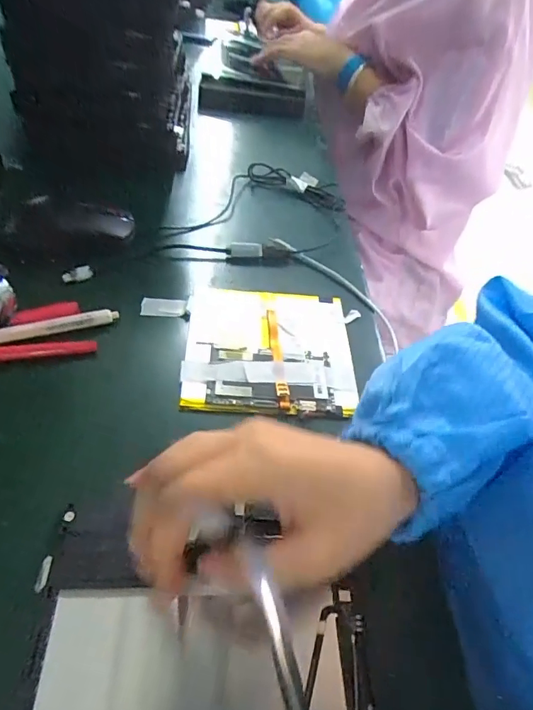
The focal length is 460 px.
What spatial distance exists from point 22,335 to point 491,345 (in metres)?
0.310

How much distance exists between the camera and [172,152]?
0.518 meters

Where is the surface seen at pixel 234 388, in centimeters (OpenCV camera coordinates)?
(-2.3, 2.4, 33.0)

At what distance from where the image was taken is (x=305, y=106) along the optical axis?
69.4cm

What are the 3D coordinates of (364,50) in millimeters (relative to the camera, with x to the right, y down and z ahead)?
(141, -440, 669)

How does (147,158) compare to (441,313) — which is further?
(441,313)

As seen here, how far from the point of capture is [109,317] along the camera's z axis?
14.24 inches

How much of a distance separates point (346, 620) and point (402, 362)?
5.28 inches

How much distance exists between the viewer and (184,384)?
0.330 metres

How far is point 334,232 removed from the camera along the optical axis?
1.583 feet

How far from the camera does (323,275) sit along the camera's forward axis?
433 millimetres

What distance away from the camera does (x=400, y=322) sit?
2.972 ft

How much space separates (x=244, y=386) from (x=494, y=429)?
0.561 feet

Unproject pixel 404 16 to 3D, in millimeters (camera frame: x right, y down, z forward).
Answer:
(175, -431, 589)

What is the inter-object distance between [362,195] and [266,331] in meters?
0.521

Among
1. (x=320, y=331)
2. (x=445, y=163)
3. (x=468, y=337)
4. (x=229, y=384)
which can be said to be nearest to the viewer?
(x=468, y=337)

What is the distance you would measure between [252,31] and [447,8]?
44.4 centimetres

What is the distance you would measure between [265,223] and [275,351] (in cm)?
17.9

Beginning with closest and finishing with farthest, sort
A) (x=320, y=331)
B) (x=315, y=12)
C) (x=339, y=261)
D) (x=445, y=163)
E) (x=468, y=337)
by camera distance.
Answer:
(x=468, y=337), (x=320, y=331), (x=339, y=261), (x=445, y=163), (x=315, y=12)

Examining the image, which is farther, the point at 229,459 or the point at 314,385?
the point at 314,385

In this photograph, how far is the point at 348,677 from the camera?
213mm

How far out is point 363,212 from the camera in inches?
32.02

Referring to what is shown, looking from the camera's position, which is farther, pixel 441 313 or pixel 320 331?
pixel 441 313
